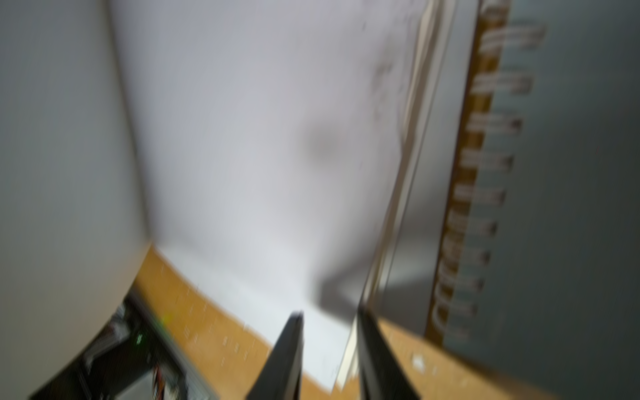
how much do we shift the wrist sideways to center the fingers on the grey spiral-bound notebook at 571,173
right by 5.6 cm

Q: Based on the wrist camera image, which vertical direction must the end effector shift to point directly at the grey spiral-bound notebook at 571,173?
up

